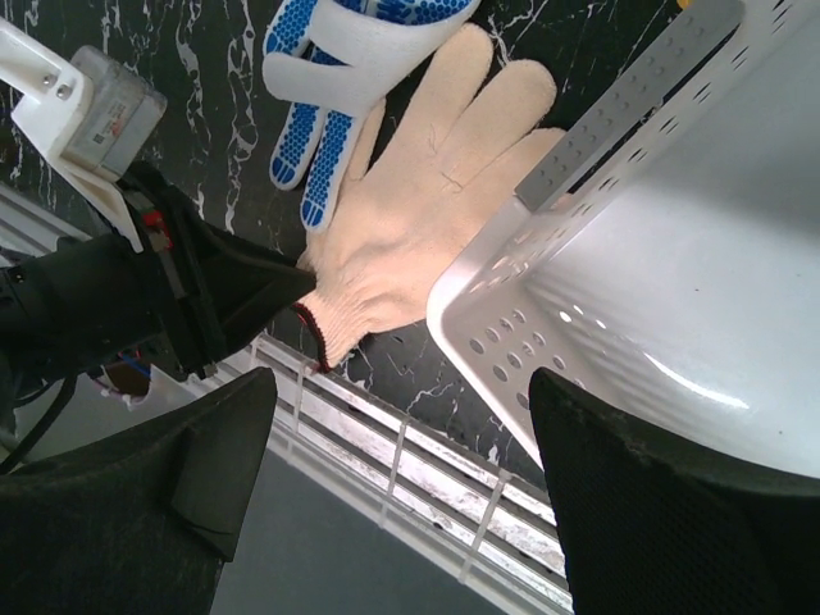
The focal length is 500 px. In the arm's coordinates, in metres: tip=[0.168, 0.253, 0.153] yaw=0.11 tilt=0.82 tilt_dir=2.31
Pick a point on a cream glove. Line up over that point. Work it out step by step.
Cream glove: at (456, 156)
Where the gripper would land: (546, 299)
Gap right in the picture ≈ -0.053 m
Gap up in the picture ≈ 0.073 m
Picture right, in the arm's axes = (cos(yaw), sin(yaw)) = (cos(0.11), sin(0.11)) = (0.994, 0.110)
Picture up, in the arm's axes = (-sin(yaw), cos(yaw)) = (-0.110, 0.994)
Move = gap right × picture right + gap up × picture up = -0.053 × (0.994, 0.110) + 0.073 × (-0.110, 0.994) = (-0.061, 0.067) m
Target = tip + move = (0.168, 0.253) + (-0.061, 0.067) = (0.107, 0.320) m
Length of the move = √((-0.061)² + 0.067²) = 0.091 m
Already lined up (within 0.02 m)? 0.091 ≥ 0.02, so no
